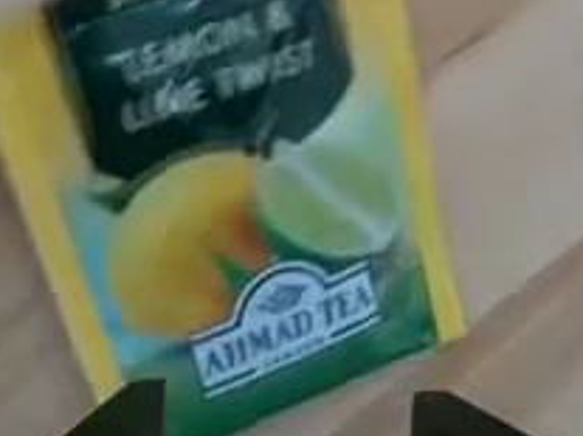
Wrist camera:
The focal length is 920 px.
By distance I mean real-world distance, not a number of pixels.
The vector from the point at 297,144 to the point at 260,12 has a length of 0.021 metres.
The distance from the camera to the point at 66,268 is 0.134 metres.
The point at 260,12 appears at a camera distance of 0.136 metres.
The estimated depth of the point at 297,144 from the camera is 0.144 metres.
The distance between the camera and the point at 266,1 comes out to 0.136 metres.
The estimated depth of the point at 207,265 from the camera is 0.143 metres.
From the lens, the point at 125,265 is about 0.138 metres away.
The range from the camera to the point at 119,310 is 0.140 metres.
